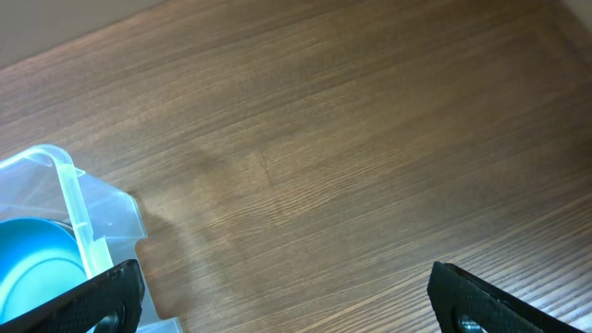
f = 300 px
the container near x=50, y=191 side relative to gripper (left/right): left
the blue bowl near x=42, y=268 side relative to gripper (left/right): left
approach-axis distance from the jaw tips to the container near x=50, y=191: 20 centimetres
